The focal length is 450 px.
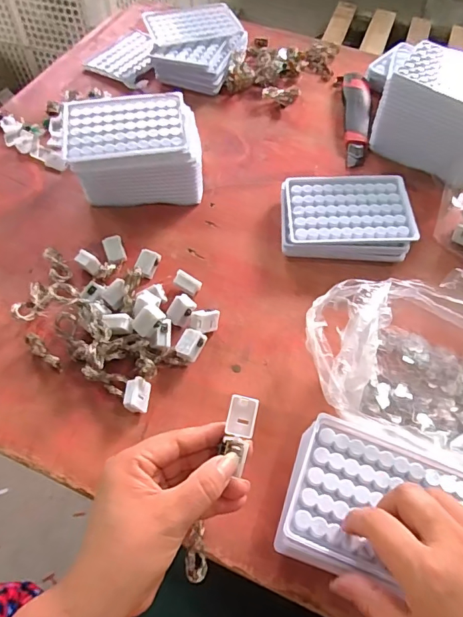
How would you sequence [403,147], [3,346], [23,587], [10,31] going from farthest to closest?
[10,31] → [403,147] → [3,346] → [23,587]

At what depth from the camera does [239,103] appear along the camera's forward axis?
0.62 meters

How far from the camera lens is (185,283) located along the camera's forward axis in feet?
1.44

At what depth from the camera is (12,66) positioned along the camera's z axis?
1.15 m

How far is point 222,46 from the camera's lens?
0.63 metres

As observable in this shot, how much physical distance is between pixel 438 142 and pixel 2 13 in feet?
3.52

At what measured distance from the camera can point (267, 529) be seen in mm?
344

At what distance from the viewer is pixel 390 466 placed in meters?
0.34

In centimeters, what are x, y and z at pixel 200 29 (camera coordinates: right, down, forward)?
(-4.5, -40.0, 64.3)

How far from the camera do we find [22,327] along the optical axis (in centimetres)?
42.9

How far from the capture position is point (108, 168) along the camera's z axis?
18.37 inches

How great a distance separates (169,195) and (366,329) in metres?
0.27

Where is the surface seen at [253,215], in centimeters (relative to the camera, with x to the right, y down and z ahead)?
(2.5, -10.6, 51.4)

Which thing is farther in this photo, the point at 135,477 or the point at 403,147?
the point at 403,147

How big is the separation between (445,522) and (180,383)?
0.23m

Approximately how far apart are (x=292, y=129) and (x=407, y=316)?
1.000 ft

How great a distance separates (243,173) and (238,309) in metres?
0.20

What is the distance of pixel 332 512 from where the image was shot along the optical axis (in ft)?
1.05

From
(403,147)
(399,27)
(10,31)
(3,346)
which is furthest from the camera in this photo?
(399,27)

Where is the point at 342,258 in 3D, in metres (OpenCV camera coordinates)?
(0.118, -0.053, 0.476)

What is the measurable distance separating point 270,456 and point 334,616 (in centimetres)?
11.6

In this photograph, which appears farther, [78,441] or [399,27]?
[399,27]

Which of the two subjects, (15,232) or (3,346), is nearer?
(3,346)
